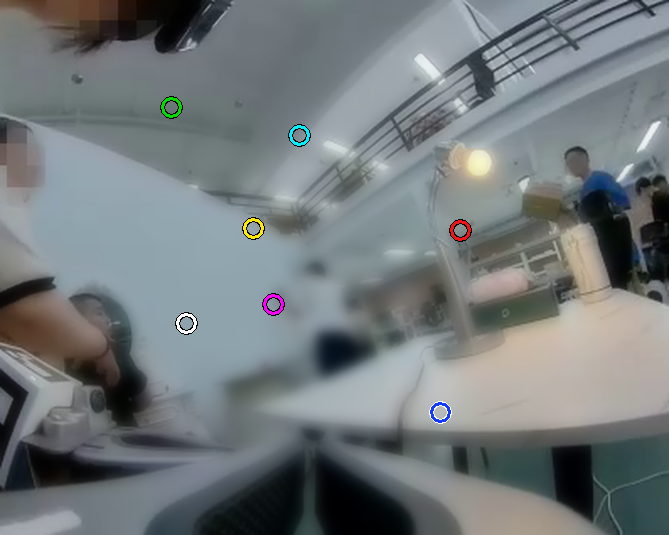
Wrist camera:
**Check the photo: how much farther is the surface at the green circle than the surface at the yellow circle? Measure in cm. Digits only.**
157

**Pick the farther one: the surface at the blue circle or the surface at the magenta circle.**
surface at the magenta circle

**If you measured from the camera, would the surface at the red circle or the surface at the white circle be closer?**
surface at the white circle

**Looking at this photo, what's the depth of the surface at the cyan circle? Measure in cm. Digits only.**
499

